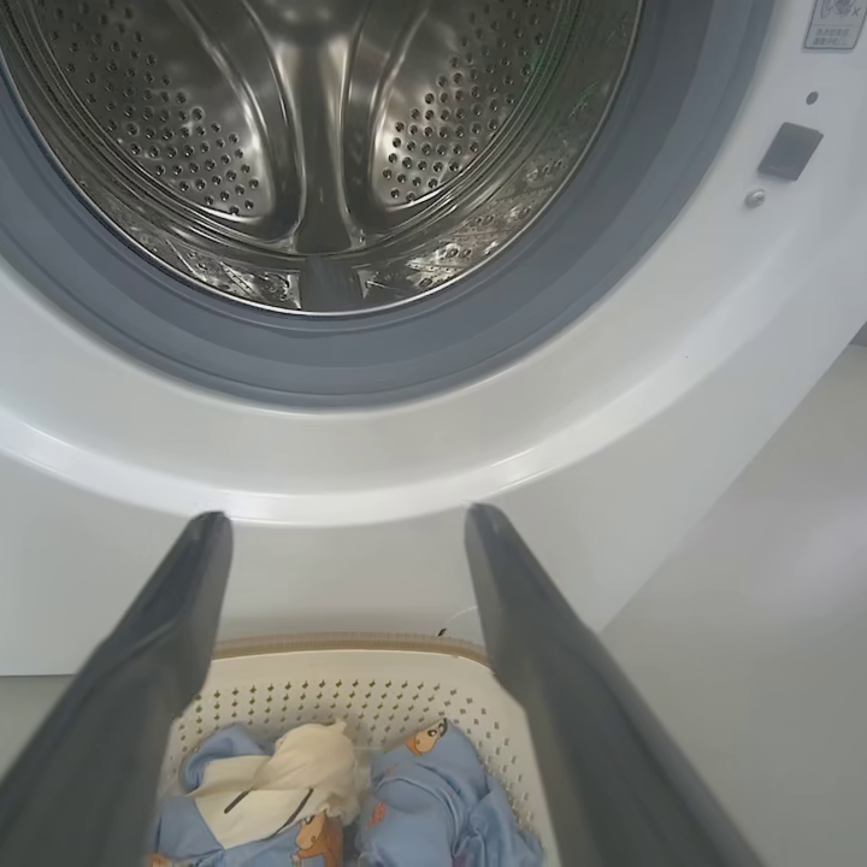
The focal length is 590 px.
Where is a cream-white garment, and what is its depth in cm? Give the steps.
Position in the image: (260, 792)
Edges: (195, 802), (355, 767)
Span in pixels = √((355 − 195)² + (802 − 767)²) = 164 px
True span ≈ 10.0 cm
Distance = focal length × true span ÷ span in pixels = 590 × 10.0 ÷ 164 = 36.0 cm
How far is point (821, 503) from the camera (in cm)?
79.6
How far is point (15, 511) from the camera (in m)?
0.31
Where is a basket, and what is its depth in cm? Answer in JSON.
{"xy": [378, 682], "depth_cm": 41.2}
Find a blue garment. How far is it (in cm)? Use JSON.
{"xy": [437, 820], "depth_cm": 33.9}
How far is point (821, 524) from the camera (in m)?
0.76
